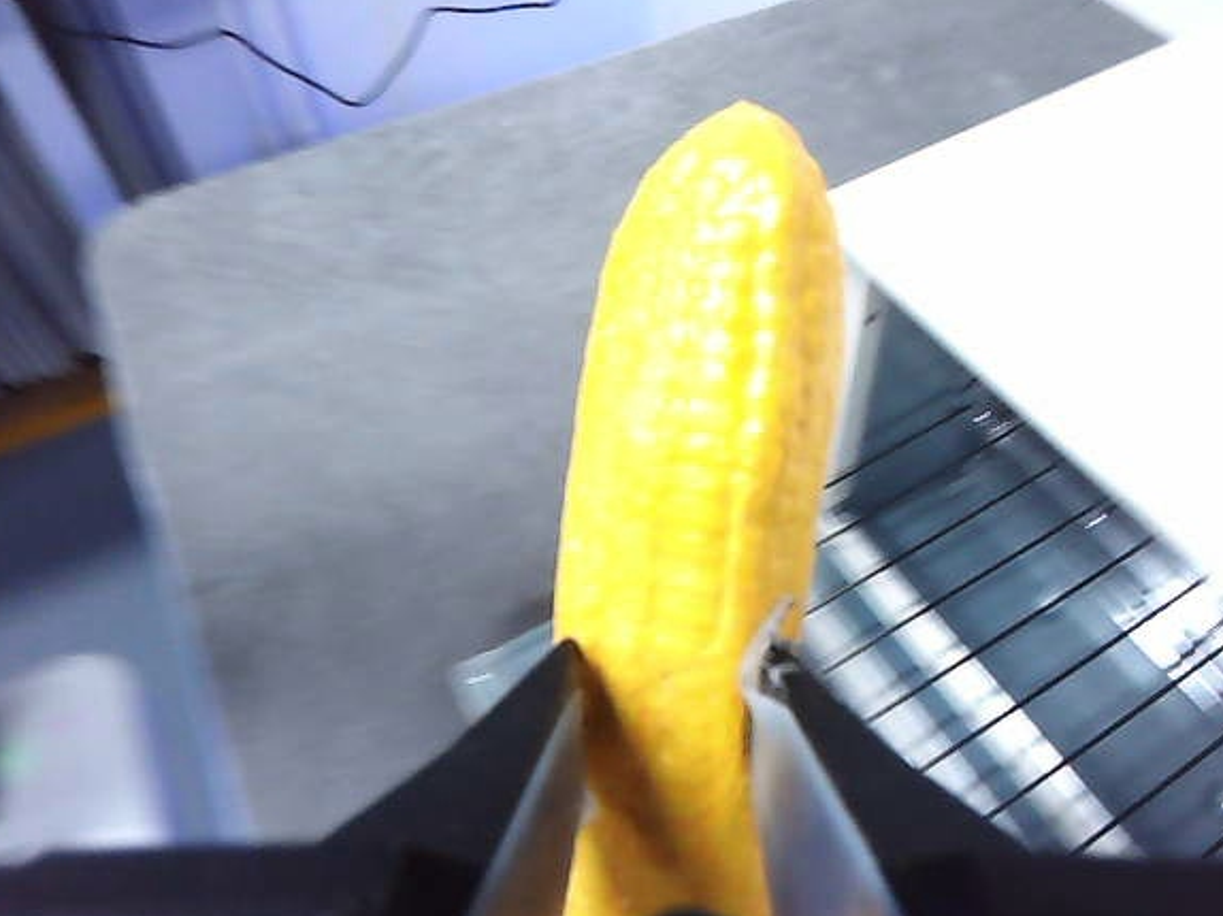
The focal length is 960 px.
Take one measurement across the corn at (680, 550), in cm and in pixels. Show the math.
Actual span ≈ 3.4 cm
Edges: (560, 538), (810, 565)
Span in the image = √((810 - 560)² + (565 - 538)²) = 251 px
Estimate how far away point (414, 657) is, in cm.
44.1
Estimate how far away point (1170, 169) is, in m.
0.324
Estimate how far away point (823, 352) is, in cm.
12.4
